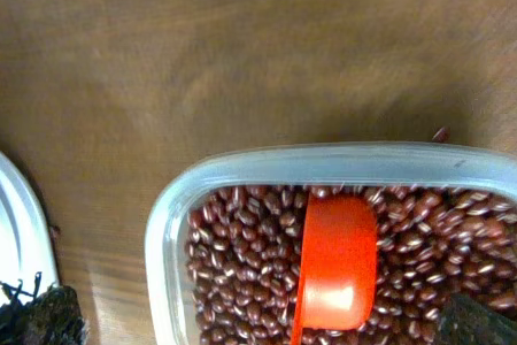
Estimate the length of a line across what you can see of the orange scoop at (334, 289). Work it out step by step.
Physical span ≈ 2.7 cm
Opposite edges: (299, 285), (373, 295)
Span in the image = sqrt((373 - 299)^2 + (295 - 285)^2) = 75 px
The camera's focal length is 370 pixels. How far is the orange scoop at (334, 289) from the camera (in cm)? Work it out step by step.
Distance = focal length * physical span / span in the image = 370 * 2.7 / 75 = 13.3 cm
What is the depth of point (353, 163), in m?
0.12
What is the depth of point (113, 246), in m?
0.26
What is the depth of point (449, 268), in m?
0.15
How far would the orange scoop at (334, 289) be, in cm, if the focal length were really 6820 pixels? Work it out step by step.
Distance = focal length * physical span / span in the image = 6820 * 2.7 / 75 = 245.5 cm
